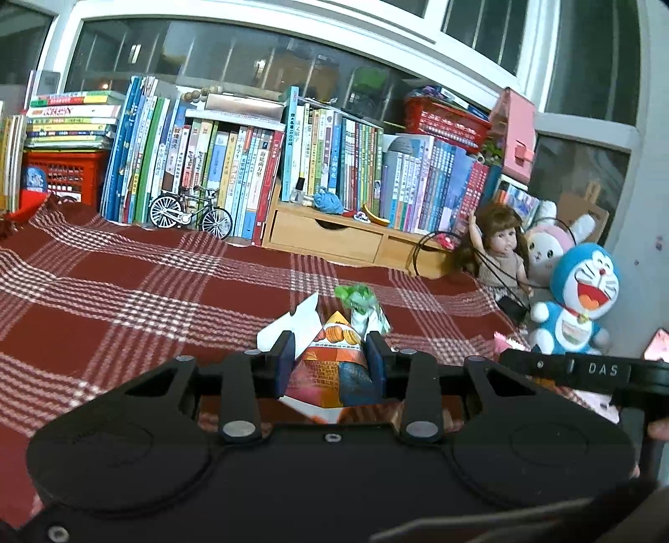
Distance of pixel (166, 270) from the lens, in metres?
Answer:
0.402
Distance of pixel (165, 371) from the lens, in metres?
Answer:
0.081
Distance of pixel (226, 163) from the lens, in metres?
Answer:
0.589
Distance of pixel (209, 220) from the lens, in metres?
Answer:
0.591
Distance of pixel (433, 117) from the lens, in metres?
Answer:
0.655
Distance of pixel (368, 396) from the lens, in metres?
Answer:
0.116
